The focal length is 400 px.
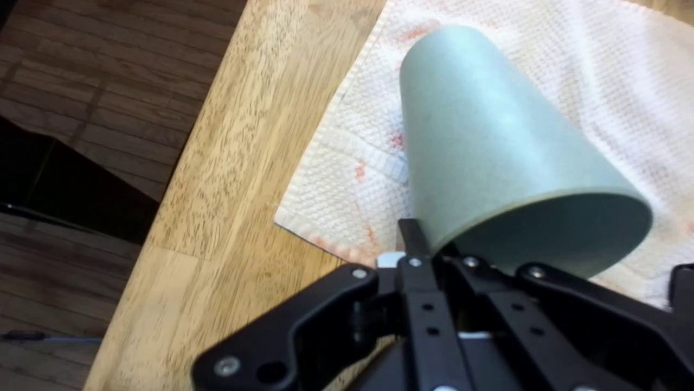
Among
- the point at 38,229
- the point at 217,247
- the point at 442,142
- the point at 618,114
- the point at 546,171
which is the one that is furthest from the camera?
the point at 38,229

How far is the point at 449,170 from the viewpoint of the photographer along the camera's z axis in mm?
146

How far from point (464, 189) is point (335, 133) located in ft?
0.457

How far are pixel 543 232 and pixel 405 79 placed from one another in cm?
10.3

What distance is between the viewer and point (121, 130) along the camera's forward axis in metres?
1.195

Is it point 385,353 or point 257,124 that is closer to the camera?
point 385,353

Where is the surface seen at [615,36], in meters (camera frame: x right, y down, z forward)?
(0.190, -0.116, 0.285)

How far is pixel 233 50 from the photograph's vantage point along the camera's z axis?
26.9 centimetres

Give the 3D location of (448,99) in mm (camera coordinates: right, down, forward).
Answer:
(41, -42, 168)

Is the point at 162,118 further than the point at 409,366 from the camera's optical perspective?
Yes

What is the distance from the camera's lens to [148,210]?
2.617 feet

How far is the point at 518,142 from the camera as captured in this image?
135 mm

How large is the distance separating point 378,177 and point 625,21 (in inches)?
8.59

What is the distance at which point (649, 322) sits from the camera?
9.7 cm

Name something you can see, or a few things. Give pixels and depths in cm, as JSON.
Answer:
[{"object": "cup", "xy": [503, 124], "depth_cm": 14.3}]

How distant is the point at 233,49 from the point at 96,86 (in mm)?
1208

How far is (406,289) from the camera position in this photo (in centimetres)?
10.7

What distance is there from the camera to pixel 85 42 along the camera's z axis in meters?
1.253
